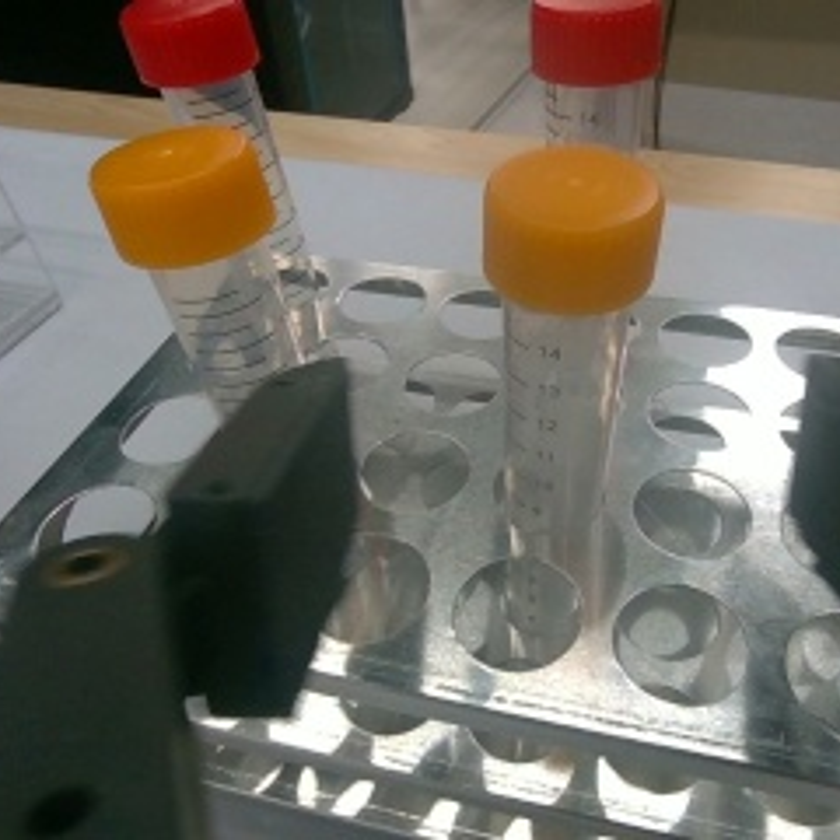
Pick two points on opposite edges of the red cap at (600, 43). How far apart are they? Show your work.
Real size ≈ 2.0 cm
Edges: (533, 43), (659, 43)
Size in the image = 659 − 533 = 126 px
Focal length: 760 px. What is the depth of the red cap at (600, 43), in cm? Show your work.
Distance from the camera = focal length × real size ÷ size in the image = 760 × 2.0 ÷ 126 = 12.1 cm
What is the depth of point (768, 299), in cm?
29.3
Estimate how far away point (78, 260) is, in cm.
32.1
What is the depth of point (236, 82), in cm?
13.5
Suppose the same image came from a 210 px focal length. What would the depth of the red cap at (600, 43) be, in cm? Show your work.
Distance from the camera = focal length × real size ÷ size in the image = 210 × 2.0 ÷ 126 = 3.3 cm
